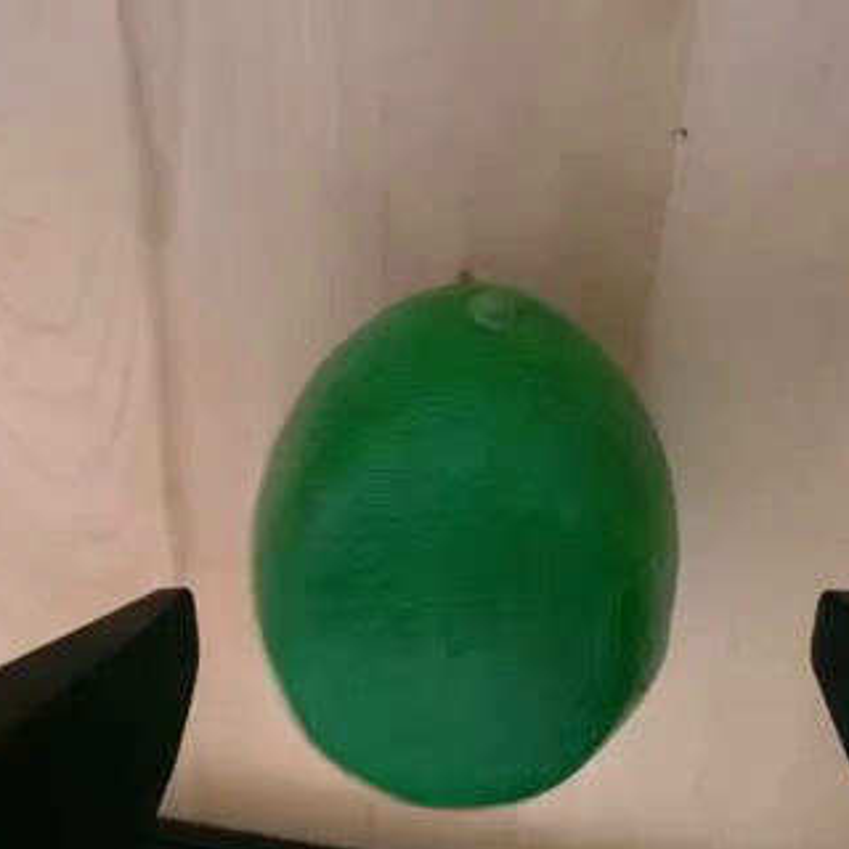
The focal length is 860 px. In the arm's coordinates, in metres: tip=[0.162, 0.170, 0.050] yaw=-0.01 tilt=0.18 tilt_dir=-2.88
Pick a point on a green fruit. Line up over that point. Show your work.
Green fruit: at (465, 508)
Going straight down, the gripper lands at: (519, 631)
Error right in the picture ~ -0.008 m
Error up in the picture ~ 0.015 m
Picture right, in the arm's axes = (cos(yaw), sin(yaw)) = (cos(-0.01), sin(-0.01)) = (1.000, -0.010)
Picture up, in the arm's axes = (-sin(yaw), cos(yaw)) = (0.010, 1.000)
Move = error right * picture right + error up * picture up = -0.008 * (1.000, -0.010) + 0.015 * (0.010, 1.000) = (-0.008, 0.015) m
Target = tip + move = (0.162, 0.170) + (-0.008, 0.015) = (0.154, 0.185) m
Distance to move = sqrt((-0.008)**2 + 0.015**2) = 0.017 m
Already lined up (within 0.02 m)? 0.017 < 0.02, so yes
